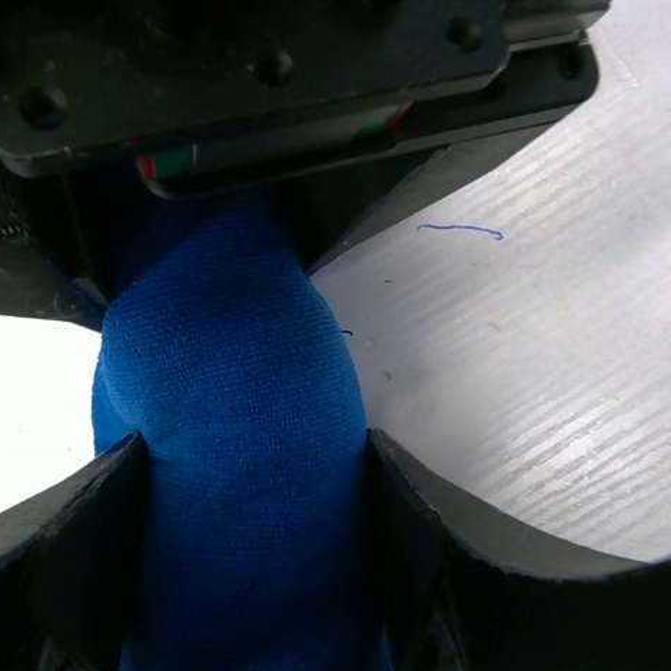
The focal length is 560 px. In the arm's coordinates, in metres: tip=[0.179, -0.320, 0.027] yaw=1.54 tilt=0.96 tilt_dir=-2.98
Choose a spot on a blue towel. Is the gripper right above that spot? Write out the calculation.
Blue towel: at (226, 364)
Spot straight below the gripper: (260, 440)
Error right in the picture ≈ 0.005 m (measured in the arm's xy plane; from this camera angle, the point appears left of the landing spot)
Error up in the picture ≈ 0.017 m
Picture right, in the arm's axes = (cos(yaw), sin(yaw)) = (cos(1.54), sin(1.54)) = (0.031, 1.000)
Picture up, in the arm's axes = (-sin(yaw), cos(yaw)) = (-1.000, 0.031)
Move = error right × picture right + error up × picture up = 0.005 × (0.031, 1.000) + 0.017 × (-1.000, 0.031) = (-0.017, 0.006) m
Goal = tip + move = (0.179, -0.320) + (-0.017, 0.006) = (0.162, -0.314) m
Length of the move = √((-0.017)² + 0.006²) = 0.018 m
Lined up (within 0.02 m)? 0.018 < 0.02, so yes
